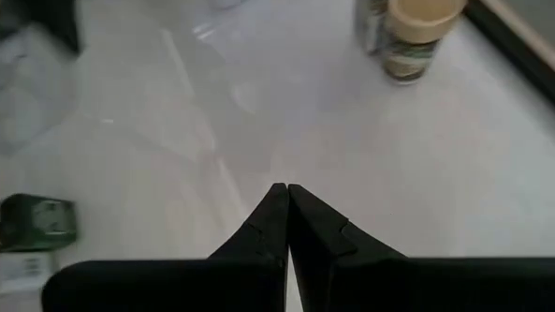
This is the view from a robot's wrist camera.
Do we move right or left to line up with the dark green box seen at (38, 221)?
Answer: left
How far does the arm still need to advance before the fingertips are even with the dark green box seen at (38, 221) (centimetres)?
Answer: 19.8
